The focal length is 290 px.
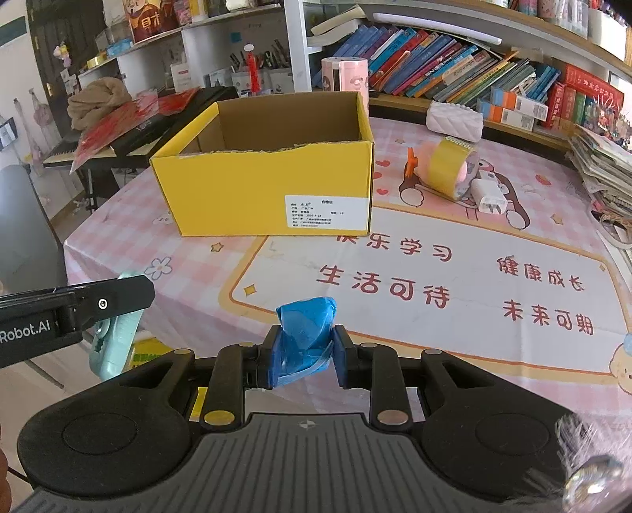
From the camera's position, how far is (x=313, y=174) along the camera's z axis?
11.14 inches

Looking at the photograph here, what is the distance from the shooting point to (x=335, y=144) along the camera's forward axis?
0.257m

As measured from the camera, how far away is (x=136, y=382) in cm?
6.9

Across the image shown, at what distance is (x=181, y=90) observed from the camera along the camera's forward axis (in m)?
0.867

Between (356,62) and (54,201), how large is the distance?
2695 mm

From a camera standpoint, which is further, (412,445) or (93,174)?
(93,174)

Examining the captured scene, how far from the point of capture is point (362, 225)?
1.063 feet

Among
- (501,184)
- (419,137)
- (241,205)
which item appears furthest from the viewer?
(419,137)

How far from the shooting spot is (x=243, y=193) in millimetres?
308

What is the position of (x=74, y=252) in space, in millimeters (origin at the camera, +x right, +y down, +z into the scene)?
(-391, -16, 390)

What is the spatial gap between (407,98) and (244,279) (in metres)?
0.632

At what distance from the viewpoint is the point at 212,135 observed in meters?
0.426

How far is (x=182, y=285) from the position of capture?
30.8cm

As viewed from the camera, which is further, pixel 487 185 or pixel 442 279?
pixel 487 185

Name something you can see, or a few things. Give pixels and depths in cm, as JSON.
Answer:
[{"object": "blue plastic-bag roll", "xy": [306, 327], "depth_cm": 13.5}, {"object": "tape roll", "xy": [454, 167], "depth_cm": 33.0}, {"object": "printed mat", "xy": [434, 276], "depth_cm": 28.7}]

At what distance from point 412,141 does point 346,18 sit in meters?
0.365

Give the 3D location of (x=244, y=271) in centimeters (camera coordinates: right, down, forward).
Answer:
(-6.5, 1.0, 31.4)

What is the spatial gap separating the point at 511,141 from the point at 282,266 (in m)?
0.629
